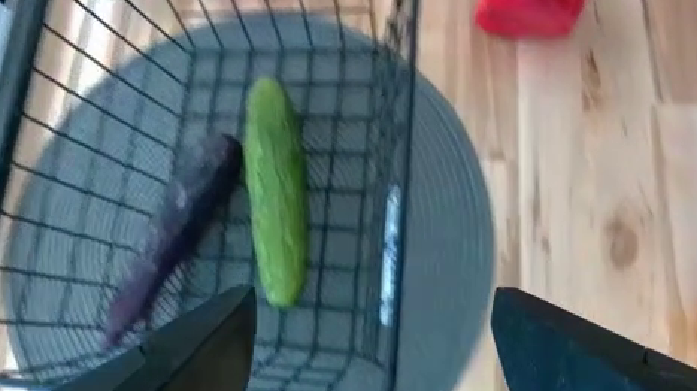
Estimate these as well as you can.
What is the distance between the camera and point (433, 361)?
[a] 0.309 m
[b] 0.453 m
a
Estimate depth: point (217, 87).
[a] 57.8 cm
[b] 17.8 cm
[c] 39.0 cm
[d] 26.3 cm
c
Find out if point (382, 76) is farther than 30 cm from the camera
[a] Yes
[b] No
a
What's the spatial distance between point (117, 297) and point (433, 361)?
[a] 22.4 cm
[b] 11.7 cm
a
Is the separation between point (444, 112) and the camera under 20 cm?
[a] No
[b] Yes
a
